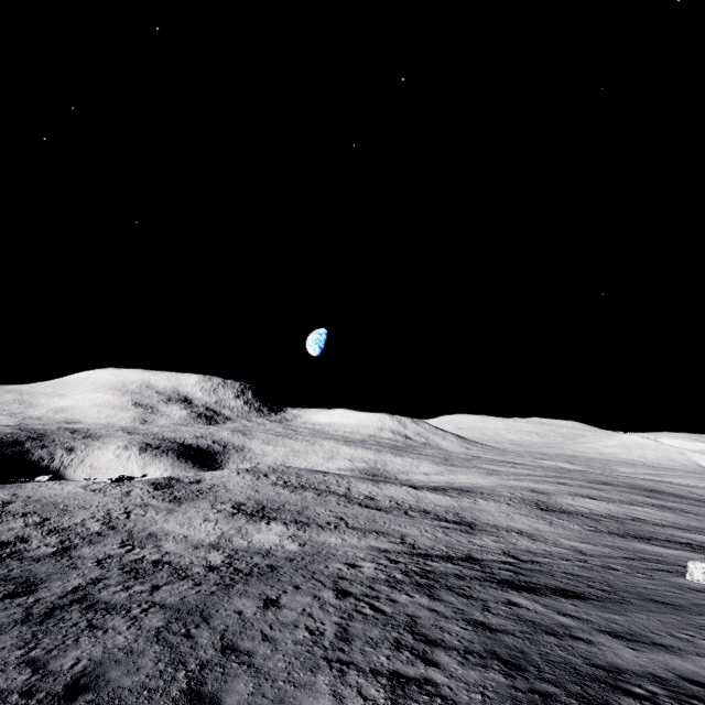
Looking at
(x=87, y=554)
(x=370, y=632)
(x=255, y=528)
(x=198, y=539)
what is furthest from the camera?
(x=255, y=528)

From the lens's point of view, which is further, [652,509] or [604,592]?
[652,509]

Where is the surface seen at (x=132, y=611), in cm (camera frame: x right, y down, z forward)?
(-668, 789, 1072)

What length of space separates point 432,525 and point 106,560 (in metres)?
26.3

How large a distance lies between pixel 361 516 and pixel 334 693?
30.6m

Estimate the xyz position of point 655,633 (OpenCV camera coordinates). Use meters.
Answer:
(9.32, 8.65, 10.83)

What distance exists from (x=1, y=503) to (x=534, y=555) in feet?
139

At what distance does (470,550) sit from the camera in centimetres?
2528

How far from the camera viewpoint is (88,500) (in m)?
33.5

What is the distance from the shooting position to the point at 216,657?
26.6 feet

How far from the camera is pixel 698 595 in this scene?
51.9 ft

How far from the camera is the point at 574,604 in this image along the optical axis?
44.2ft

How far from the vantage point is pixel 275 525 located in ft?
94.9

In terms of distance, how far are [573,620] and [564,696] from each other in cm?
573

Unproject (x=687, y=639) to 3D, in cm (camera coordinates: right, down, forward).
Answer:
(1000, 855, 1051)

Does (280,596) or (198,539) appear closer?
(280,596)

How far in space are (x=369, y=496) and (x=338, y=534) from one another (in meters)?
22.0

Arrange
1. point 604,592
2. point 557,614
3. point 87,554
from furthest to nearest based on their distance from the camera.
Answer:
point 87,554, point 604,592, point 557,614

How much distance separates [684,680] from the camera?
26.4 ft

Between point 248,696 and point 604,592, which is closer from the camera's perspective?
point 248,696

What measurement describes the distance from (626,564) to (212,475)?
4967 centimetres

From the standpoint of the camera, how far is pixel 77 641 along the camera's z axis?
8570mm

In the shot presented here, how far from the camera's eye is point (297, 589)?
1365cm
